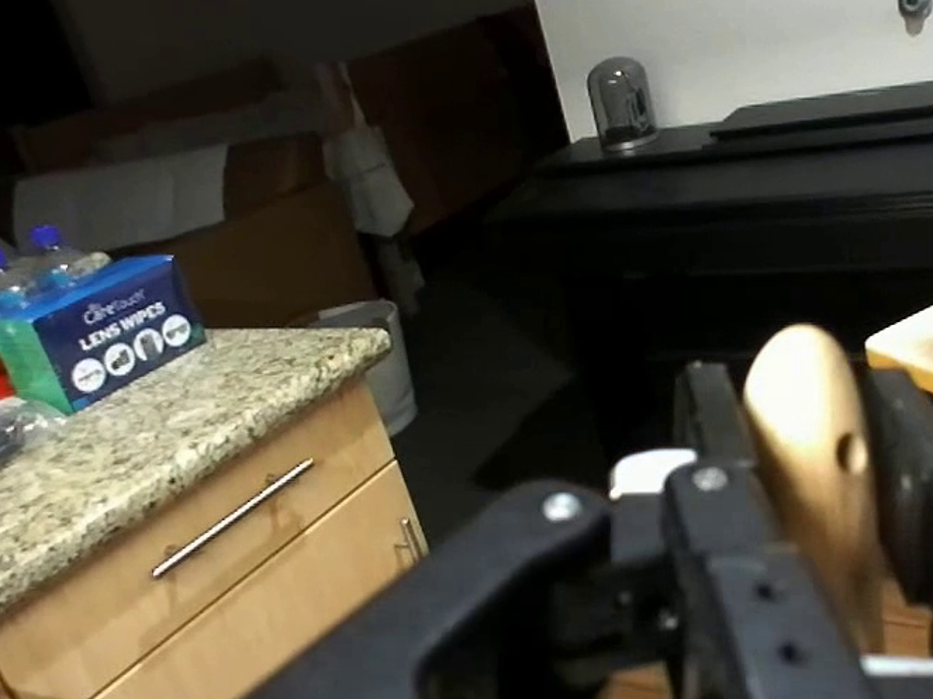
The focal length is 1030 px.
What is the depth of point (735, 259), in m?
1.73
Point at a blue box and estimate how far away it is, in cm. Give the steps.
Location: (107, 331)
Edge pixels: (74, 286), (123, 387)
Size in the image = √((123 - 74)² + (387 - 286)²) = 112 px
Actual size ≈ 12.3 cm
Distance = focal length × actual size / size in the image = 1030 × 12.3 / 112 = 113.1 cm
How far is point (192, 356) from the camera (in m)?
1.22
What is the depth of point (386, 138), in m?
3.63
